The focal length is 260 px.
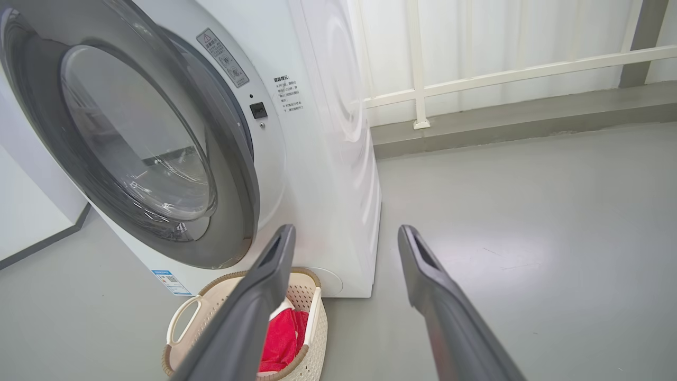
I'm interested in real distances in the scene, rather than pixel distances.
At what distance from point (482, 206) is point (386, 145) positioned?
0.574 metres

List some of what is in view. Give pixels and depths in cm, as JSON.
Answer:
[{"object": "white railing", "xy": [476, 79], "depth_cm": 114.8}]

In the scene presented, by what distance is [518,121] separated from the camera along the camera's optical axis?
42.55 inches

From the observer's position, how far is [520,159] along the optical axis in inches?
38.64

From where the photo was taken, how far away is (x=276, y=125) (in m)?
0.413

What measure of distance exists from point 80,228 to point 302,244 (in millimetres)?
1919

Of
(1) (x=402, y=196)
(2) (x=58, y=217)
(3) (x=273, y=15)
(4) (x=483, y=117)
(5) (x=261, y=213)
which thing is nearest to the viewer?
(3) (x=273, y=15)

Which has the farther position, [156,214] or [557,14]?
[557,14]

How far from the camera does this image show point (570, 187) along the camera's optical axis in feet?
2.566

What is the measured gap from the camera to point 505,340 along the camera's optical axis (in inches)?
19.42

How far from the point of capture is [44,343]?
0.833 meters

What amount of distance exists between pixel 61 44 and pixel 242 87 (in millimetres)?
279

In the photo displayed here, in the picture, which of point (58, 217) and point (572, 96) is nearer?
point (572, 96)

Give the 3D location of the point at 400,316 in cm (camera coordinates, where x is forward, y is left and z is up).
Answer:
(59.4, -14.5, -23.8)

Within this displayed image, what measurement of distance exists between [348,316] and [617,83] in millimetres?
1558

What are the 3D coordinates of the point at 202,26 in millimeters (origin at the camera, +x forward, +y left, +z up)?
(350, 184, 254)

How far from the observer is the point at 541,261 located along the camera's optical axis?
61.1 cm

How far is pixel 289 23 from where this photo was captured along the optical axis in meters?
0.314
